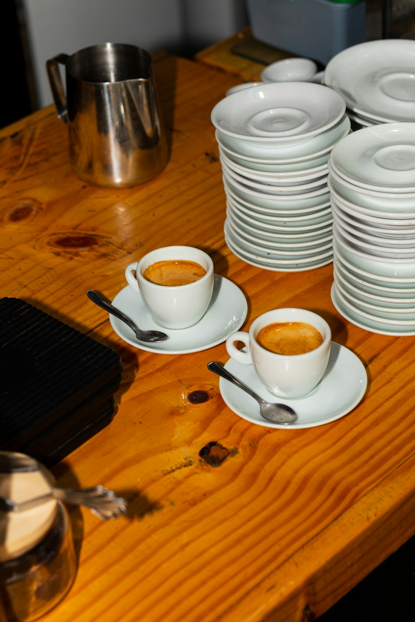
> I need to know which is nearer the camera, the white saucer at 308,405 or the stainless steel milk pitcher.
The white saucer.
> If I'm looking through this camera, how far away is the tall stack of saucer at 279,171, in cm?
94.1 cm.
> distance camera the surface at 284,194
(in cm)
95.5 cm.
> Report the depth value at the surface at 274,10. (in cm)
135.9 cm.
> How far is the stainless steel milk pitcher at 109,114 to the surface at 201,467, in cm?
42.0 cm.
> From the metal teaspoon at 264,406, how far is the tall stack of saucer at 279,171, in cm?
22.1 cm.
